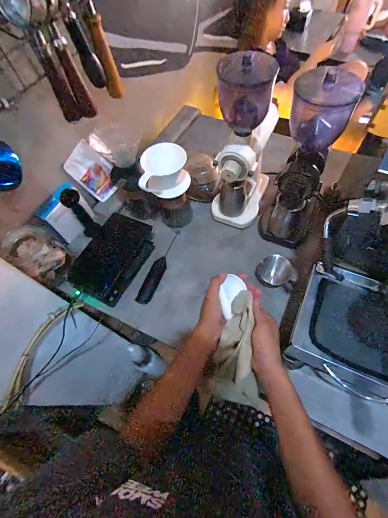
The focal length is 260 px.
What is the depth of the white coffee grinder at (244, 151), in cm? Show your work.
Edge pixels: (249, 50), (242, 229)
True span ≈ 40.9 cm
Span in the image = √((249 - 242)² + (229 - 50)²) = 179 px
Distance from the camera = focal length · true span / span in the image = 260 · 40.9 / 179 = 59.4 cm
